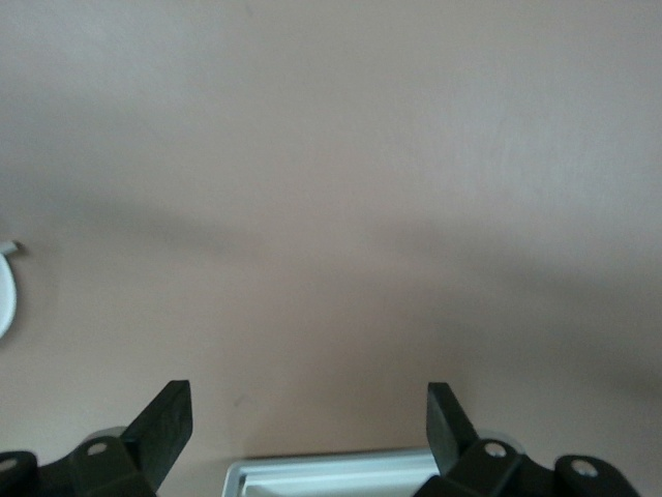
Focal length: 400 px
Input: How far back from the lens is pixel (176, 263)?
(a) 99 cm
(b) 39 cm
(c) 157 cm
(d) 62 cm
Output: b
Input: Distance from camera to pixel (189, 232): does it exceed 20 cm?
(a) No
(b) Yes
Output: b
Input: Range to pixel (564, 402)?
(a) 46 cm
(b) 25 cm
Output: a
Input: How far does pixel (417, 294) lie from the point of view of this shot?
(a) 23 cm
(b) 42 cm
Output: b
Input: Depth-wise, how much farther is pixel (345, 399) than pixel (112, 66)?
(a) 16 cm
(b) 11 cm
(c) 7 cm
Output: b
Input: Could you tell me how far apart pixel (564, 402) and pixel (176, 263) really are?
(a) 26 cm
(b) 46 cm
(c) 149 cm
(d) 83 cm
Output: b
